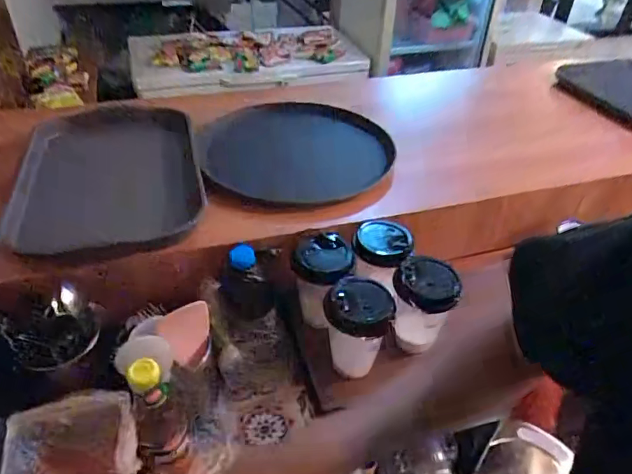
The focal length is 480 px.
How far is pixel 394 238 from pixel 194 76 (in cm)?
145.3

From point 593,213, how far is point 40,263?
871 millimetres

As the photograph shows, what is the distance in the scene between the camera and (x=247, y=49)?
1878 mm

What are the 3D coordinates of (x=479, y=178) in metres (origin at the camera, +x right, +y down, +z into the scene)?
(0.315, -0.112, 0.925)

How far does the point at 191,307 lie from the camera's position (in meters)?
0.589

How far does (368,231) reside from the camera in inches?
26.85

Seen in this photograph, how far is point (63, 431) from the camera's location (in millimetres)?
523

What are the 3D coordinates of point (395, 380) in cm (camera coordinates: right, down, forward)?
(11.0, 19.8, 66.4)

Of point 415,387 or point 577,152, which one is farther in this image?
point 577,152

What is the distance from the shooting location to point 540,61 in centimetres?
174.0

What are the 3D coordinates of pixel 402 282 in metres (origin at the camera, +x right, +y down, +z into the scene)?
(0.109, 0.057, 0.605)

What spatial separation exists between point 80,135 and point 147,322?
19.37 inches

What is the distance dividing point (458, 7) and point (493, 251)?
1.509 metres

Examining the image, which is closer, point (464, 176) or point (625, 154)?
point (464, 176)

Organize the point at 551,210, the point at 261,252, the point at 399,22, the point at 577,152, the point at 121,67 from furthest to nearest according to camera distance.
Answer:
the point at 121,67, the point at 399,22, the point at 577,152, the point at 551,210, the point at 261,252

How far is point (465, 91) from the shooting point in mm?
1380

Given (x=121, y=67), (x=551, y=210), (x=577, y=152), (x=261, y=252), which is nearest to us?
(x=261, y=252)

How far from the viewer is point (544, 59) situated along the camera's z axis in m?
1.757

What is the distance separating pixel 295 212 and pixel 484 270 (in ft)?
1.084

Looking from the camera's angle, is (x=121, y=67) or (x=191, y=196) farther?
(x=121, y=67)

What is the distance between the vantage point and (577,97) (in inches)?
41.58

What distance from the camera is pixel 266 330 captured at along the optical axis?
68.6cm

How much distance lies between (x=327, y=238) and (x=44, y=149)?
0.612 metres
